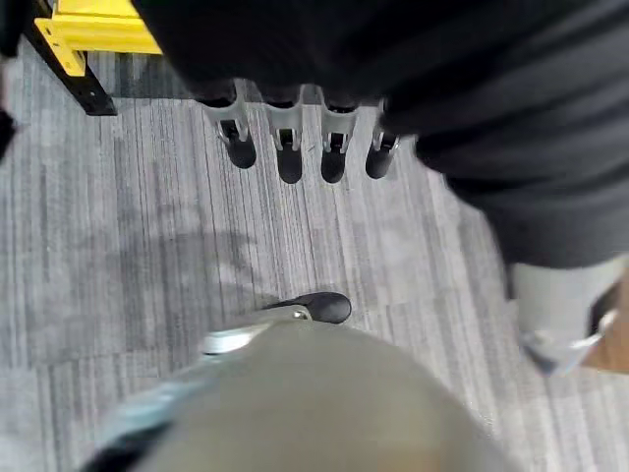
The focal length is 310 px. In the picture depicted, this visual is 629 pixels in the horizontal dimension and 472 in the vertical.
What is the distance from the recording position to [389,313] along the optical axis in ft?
2.22

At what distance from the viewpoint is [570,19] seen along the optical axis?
0.04 metres

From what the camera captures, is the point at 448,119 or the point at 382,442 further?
the point at 382,442

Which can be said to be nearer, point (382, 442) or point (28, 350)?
point (382, 442)

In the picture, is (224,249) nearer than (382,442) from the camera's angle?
No

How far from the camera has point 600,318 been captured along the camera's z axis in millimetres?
126

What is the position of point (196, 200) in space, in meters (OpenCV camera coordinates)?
(-0.249, -0.107, 0.608)

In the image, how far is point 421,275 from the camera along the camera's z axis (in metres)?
0.71

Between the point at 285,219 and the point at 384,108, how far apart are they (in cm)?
59.8

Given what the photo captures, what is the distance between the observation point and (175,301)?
57.1 cm

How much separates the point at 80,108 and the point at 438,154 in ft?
2.44

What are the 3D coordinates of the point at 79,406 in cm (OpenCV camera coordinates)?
(-40.4, 25.3, 51.0)

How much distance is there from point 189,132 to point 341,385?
61.8cm

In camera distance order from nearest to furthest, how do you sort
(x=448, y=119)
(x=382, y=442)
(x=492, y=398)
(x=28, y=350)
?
(x=448, y=119), (x=382, y=442), (x=28, y=350), (x=492, y=398)

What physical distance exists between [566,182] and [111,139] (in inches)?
28.19

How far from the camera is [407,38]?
4.3 centimetres

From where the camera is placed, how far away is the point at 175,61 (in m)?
0.06

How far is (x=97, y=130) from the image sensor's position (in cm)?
58.3

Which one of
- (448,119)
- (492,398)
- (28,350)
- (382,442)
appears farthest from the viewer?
(492,398)

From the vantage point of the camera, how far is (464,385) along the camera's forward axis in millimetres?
690

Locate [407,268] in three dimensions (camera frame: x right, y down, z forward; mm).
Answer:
(195, 34, 704)

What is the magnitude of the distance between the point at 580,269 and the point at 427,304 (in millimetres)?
624

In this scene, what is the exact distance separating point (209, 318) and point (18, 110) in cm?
51.5
